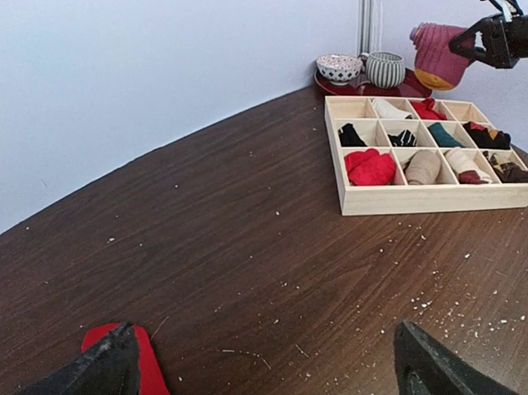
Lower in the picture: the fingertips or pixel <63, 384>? Pixel <63, 384>
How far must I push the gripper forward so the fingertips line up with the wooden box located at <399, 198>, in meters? About 0.277 m
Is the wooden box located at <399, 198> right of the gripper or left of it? Right
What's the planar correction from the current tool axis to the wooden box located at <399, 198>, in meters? Right by 0.178 m and down by 0.083 m
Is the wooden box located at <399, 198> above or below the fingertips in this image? Above
